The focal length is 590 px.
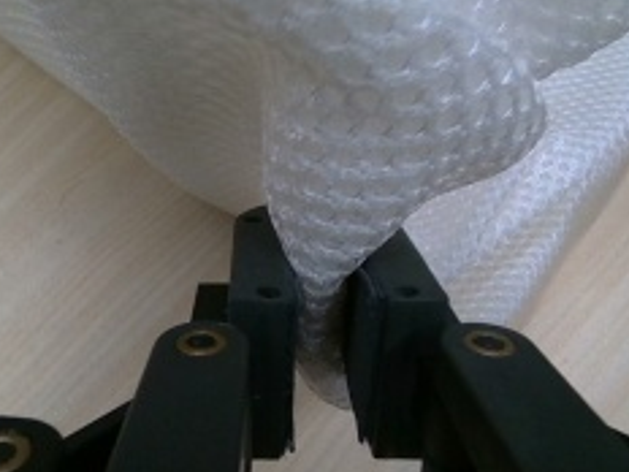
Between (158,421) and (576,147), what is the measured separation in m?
0.165

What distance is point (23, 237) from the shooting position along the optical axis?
0.159 m

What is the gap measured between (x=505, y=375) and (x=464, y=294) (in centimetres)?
9.9

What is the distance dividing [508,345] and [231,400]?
3.6 cm

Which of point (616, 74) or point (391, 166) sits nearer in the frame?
point (391, 166)

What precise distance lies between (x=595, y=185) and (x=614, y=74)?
0.041 meters

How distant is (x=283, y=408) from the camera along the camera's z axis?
82 mm

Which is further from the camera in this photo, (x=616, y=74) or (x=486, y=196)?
(x=616, y=74)

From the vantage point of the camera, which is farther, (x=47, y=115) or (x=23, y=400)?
(x=47, y=115)

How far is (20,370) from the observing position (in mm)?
148

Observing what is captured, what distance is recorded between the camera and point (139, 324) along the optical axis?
0.156 m

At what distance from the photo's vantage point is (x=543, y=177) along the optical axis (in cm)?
18.0

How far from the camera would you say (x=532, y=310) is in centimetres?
17.3

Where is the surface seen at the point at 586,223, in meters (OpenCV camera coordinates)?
(0.082, -0.004, 0.184)

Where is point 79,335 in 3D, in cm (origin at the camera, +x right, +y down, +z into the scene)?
(-6.3, 2.7, 15.3)

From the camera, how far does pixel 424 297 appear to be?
0.081m

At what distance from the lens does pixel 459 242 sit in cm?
16.5

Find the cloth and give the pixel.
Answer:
[375, 63]
